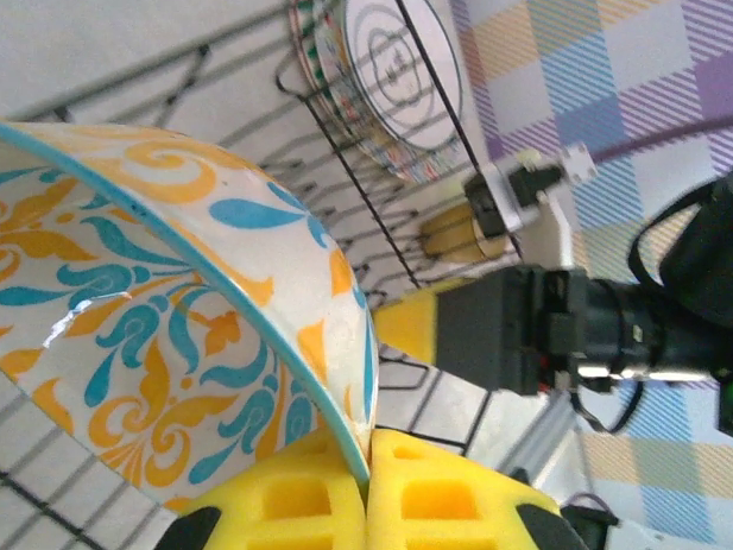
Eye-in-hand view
**Question:** Report the depth value at pixel (153, 394). Give it in centimetres.
**Answer:** 14.2 cm or so.

**Question:** How much farther into the scene does pixel (557, 440) lie than pixel (380, 43)? Give it in centimetres.
**Answer:** Roughly 23.2 cm farther from the camera.

**Question:** Is pixel (299, 342) in front of the plate seen at (393, 75), as seen from the camera? Return a boolean.
**Answer:** true

